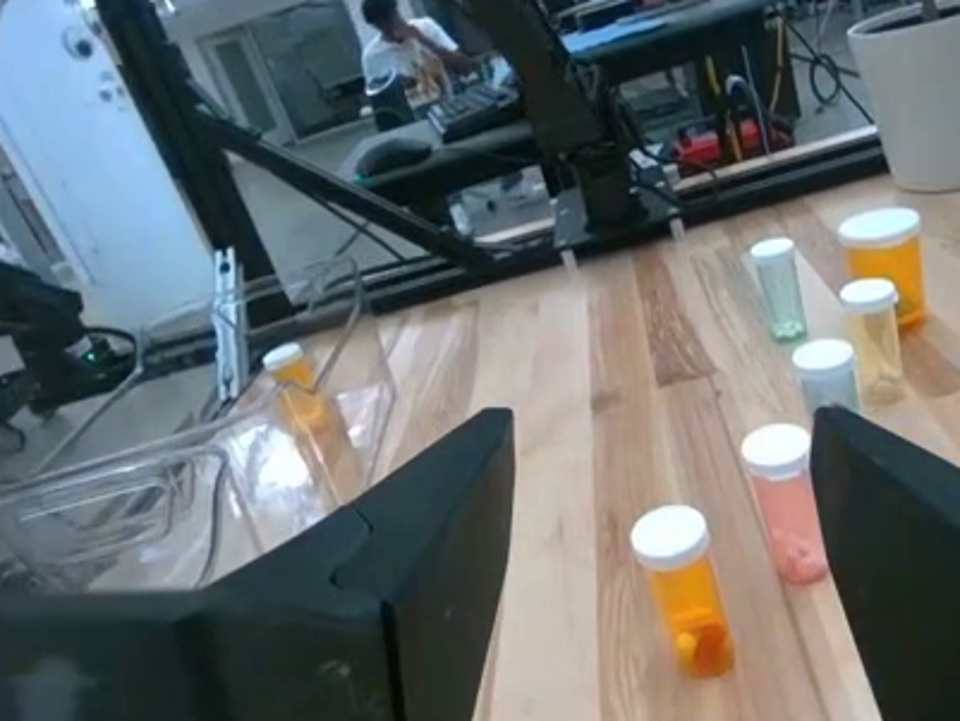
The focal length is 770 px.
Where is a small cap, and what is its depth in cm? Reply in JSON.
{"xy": [819, 362], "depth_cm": 38.1}
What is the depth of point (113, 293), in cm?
383.2
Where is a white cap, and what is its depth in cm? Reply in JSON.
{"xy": [669, 532], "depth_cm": 29.1}
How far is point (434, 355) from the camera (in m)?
0.75
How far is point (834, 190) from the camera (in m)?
0.88
